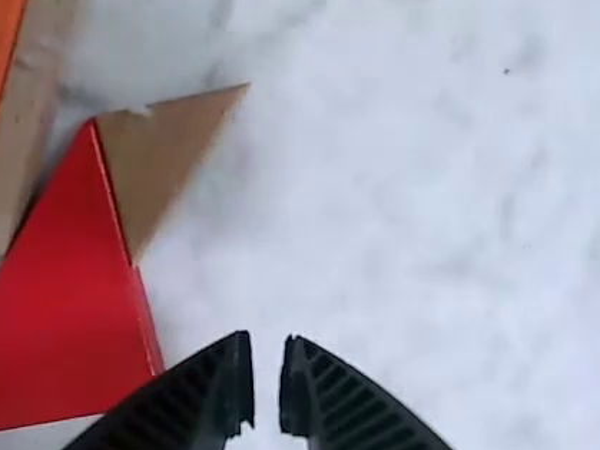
Prompt: At what distance from the camera does the red triangle appear?
Response: 14.6 centimeters

Prompt: Give the depth of point (478, 118) relative to the camera.
Response: 15.2 centimeters

Prompt: Need depth of the tan triangle from the camera.
Response: 14.1 centimeters

